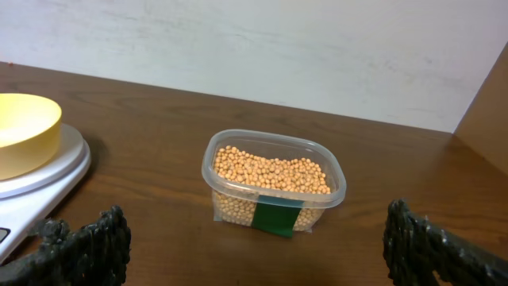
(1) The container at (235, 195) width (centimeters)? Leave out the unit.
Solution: 15.3
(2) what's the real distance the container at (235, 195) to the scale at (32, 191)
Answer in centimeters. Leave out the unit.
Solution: 21.2
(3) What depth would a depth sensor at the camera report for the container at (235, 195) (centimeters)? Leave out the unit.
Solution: 25.2
